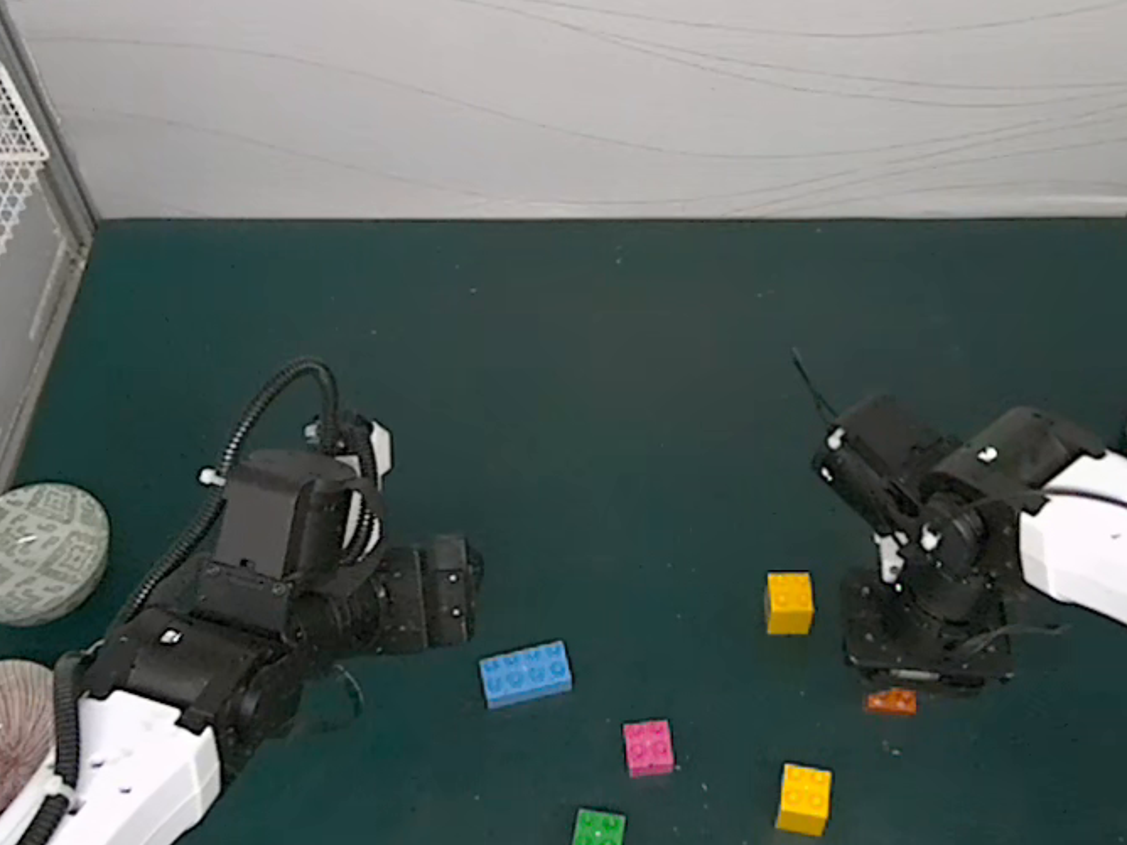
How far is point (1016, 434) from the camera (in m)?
0.627
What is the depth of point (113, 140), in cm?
117.9
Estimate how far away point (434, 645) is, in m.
0.735
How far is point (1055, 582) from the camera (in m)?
0.593
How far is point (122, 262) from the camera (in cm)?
121.3
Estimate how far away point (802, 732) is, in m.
0.909
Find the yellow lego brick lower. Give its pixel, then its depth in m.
(805, 795), 0.835 m
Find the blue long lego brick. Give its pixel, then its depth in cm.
(513, 678), 91.6 cm
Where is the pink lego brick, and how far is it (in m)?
(650, 742), 0.880 m
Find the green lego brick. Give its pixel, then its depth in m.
(599, 837), 0.818 m
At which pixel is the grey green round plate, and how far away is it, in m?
(22, 555), 0.977 m
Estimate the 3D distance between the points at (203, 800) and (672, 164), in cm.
79.1
